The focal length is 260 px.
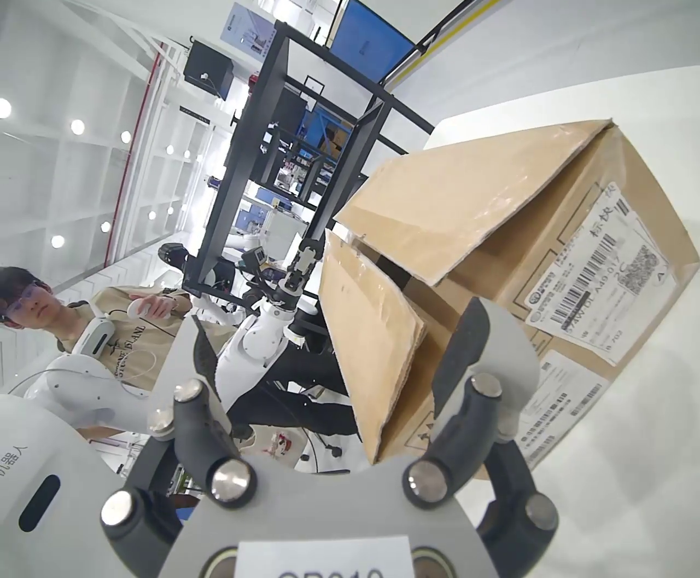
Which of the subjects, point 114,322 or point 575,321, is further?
point 114,322

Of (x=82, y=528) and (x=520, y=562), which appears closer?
(x=520, y=562)

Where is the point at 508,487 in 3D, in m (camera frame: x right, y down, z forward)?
(0.045, 0.054, 0.069)

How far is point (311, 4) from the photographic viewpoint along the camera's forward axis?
3531mm

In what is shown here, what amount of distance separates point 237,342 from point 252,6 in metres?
4.383

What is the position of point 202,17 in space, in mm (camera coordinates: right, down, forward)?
(-1729, -3353, 2923)

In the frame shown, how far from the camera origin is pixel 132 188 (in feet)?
15.399

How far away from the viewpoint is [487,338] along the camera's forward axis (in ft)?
0.261

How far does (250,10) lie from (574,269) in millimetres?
4601

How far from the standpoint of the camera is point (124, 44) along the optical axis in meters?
3.519

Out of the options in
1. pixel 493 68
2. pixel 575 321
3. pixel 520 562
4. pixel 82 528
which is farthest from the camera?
pixel 493 68

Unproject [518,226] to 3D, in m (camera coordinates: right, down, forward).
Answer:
(0.100, -0.035, 0.146)

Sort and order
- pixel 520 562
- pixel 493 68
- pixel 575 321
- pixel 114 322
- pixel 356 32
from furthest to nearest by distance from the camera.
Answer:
1. pixel 356 32
2. pixel 493 68
3. pixel 114 322
4. pixel 575 321
5. pixel 520 562

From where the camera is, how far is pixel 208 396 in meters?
0.078

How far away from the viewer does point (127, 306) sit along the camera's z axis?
3.113 ft

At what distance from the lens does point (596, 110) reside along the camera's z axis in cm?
27.7

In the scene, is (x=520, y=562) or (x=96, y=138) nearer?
(x=520, y=562)

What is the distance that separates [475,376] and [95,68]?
19.106 feet

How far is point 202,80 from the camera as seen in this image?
3.288 meters

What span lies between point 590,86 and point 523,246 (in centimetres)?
35.0

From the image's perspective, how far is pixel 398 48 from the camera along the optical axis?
3056mm

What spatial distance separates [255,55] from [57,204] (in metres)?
3.712

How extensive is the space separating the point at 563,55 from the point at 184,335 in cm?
202.9
